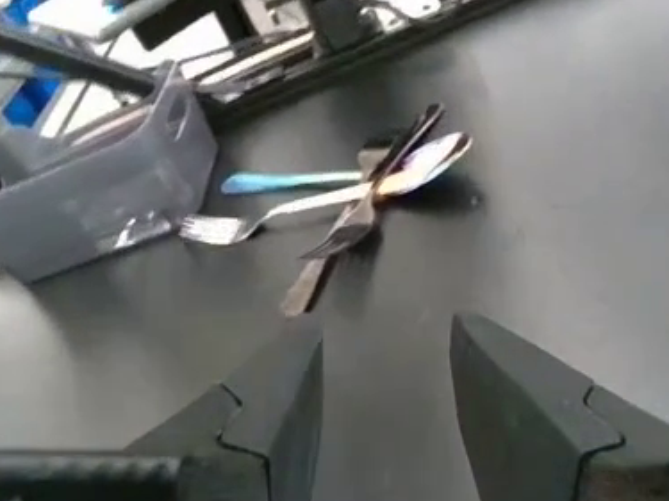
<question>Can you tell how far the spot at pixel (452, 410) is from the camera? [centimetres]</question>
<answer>24.6 centimetres.</answer>
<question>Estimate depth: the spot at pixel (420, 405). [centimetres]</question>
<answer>25.3 centimetres.</answer>
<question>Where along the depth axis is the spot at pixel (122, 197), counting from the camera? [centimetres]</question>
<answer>40.9 centimetres.</answer>
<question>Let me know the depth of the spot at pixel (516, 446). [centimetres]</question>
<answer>7.7 centimetres.</answer>
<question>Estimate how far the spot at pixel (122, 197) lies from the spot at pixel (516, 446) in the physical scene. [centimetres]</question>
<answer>38.0 centimetres.</answer>
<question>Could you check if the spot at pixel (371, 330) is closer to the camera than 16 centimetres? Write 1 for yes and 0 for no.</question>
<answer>0</answer>
